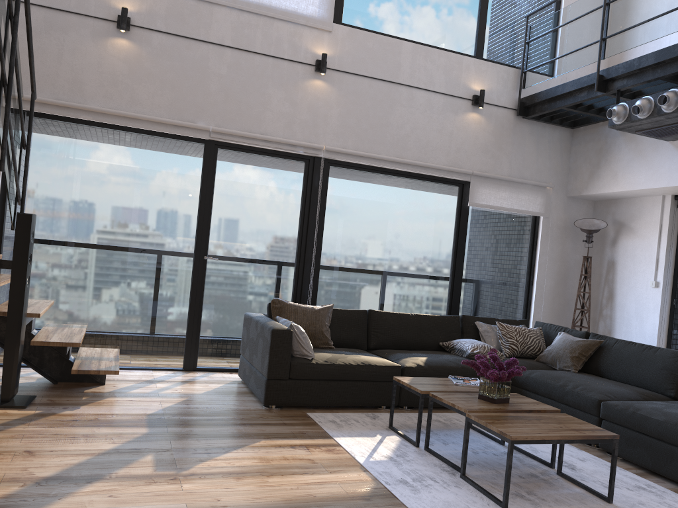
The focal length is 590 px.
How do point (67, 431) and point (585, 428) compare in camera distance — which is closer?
point (585, 428)

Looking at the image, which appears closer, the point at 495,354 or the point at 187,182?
the point at 495,354

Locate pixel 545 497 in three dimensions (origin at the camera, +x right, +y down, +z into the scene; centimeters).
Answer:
(105, 119, 297)

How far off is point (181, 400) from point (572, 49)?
4670mm

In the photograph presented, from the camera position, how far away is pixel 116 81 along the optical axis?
190 inches

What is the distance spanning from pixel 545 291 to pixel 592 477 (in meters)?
3.32

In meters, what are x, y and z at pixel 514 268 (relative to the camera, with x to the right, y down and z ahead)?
(1.91, 0.06, 6.39)

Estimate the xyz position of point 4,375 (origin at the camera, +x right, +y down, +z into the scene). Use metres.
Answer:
(-2.08, 0.70, 3.65)

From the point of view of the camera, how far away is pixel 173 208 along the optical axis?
5095 mm

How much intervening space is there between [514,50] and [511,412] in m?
4.38

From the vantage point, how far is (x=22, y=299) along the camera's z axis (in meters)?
3.67

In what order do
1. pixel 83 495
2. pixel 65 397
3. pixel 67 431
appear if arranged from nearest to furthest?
pixel 83 495 < pixel 67 431 < pixel 65 397

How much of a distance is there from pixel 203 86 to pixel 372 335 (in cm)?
261

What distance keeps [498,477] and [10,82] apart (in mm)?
3336

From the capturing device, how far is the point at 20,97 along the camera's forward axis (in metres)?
3.48

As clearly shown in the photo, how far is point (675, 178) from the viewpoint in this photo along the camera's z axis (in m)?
5.22

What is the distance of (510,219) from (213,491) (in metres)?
4.66

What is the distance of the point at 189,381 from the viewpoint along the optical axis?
4.76 metres

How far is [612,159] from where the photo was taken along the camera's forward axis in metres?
5.91

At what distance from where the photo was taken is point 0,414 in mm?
3469

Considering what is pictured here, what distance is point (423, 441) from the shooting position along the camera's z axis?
373 centimetres

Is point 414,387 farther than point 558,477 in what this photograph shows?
Yes

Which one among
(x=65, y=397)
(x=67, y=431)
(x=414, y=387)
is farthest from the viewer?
(x=65, y=397)
